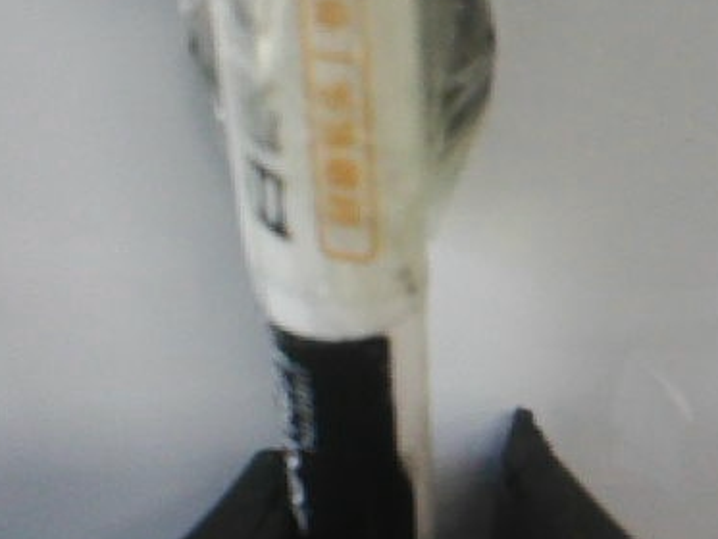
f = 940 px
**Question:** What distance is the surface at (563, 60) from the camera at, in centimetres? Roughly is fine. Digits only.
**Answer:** 10

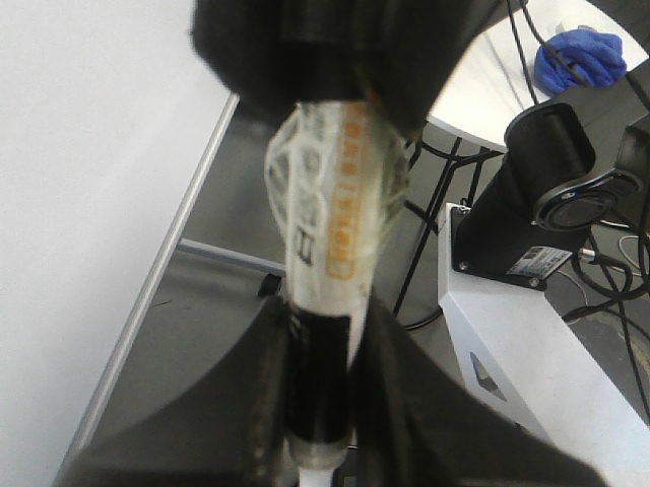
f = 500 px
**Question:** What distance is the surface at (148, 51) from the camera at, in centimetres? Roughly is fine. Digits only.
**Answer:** 51

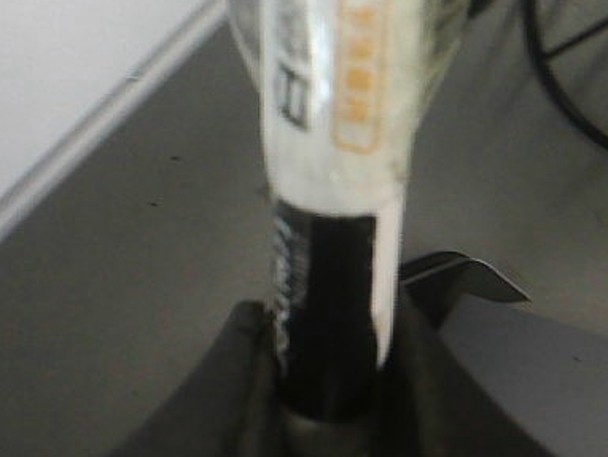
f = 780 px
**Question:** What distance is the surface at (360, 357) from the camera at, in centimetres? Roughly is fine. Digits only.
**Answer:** 10

